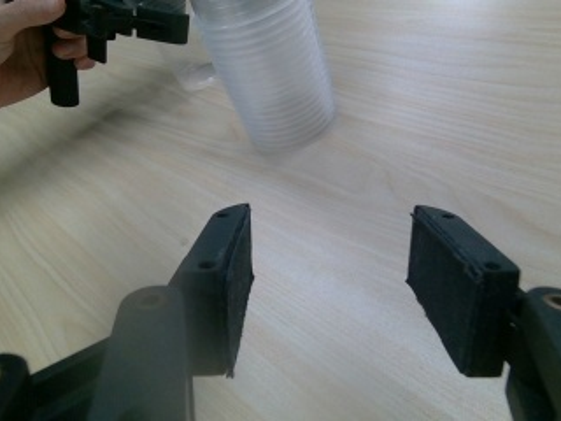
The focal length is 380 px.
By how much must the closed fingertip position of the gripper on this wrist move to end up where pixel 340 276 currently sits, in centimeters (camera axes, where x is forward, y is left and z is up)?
(8.2, -1.7, -2.7)

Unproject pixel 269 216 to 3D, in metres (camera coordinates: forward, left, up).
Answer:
(0.235, 0.007, -0.004)

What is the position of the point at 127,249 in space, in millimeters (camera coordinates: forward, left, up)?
(254, 100, -26)

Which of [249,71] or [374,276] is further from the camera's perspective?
[249,71]

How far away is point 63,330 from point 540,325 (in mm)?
243

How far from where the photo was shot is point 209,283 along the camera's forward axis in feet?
0.238

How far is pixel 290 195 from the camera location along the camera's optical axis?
240 millimetres

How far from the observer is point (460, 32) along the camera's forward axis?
29.4 centimetres

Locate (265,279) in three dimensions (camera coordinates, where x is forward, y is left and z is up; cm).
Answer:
(20.6, 0.8, -3.7)

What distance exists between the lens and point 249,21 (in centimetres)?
20.2

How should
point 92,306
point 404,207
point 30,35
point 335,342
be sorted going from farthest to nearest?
point 30,35 > point 92,306 > point 404,207 > point 335,342

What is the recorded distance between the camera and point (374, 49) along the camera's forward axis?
316 mm

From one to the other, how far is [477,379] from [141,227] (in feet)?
0.711

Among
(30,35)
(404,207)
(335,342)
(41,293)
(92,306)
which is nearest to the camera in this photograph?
(335,342)

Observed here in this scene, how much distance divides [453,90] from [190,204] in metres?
0.196

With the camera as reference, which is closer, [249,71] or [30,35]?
[249,71]

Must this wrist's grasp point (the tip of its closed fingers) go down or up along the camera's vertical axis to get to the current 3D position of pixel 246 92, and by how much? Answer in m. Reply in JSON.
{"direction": "up", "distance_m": 0.080}

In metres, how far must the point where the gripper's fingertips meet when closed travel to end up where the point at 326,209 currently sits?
0.113

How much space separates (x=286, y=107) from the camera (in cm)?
24.3

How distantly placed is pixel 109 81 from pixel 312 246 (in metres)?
0.350

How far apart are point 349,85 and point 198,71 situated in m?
0.170

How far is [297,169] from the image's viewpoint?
0.830ft

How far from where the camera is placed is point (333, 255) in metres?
0.203

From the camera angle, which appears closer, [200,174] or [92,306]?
[92,306]

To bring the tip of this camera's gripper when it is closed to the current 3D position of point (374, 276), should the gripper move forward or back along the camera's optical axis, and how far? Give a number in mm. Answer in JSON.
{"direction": "forward", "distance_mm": 76}

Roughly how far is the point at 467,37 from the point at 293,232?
21.1cm

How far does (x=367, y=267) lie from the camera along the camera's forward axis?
0.628ft
